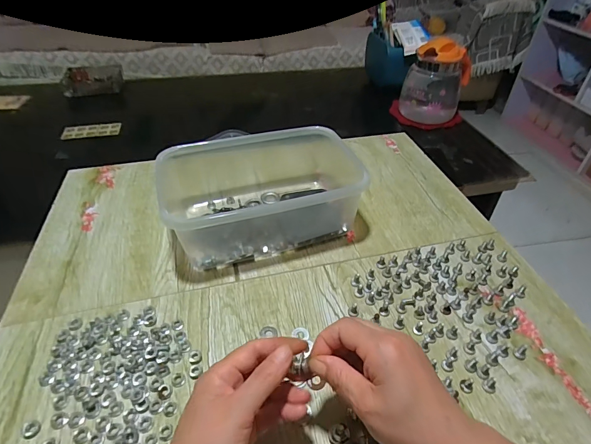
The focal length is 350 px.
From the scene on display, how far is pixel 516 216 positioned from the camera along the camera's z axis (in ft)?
4.96

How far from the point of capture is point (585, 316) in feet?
4.40

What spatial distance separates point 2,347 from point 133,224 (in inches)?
7.44

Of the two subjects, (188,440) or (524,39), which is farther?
(524,39)

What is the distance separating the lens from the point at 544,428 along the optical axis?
292 mm

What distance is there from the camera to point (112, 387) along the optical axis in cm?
33.3

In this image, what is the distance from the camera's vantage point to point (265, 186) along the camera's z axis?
552mm

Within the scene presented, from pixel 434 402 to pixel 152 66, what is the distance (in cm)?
162.0

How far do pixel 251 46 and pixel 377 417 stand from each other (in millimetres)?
1586

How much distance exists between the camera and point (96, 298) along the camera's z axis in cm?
40.9

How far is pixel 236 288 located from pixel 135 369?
0.12 metres

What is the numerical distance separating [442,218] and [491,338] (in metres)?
0.19

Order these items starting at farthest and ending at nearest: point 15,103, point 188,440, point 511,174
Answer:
point 15,103, point 511,174, point 188,440

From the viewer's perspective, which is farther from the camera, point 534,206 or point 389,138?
point 534,206

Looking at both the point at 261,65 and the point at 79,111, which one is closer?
the point at 79,111

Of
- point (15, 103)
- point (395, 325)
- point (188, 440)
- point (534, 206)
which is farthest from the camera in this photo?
point (534, 206)

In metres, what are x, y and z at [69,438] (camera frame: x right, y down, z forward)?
(-0.183, 0.176, 0.304)

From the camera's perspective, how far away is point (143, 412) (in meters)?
0.32

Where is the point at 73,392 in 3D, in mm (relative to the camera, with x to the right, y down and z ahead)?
(-196, 152, 330)

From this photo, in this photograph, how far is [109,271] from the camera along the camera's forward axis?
0.44m

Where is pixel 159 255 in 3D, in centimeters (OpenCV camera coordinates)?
(-16.8, 4.2, 45.5)

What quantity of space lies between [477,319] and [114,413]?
36.6 centimetres

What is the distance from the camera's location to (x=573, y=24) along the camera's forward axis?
1430 millimetres
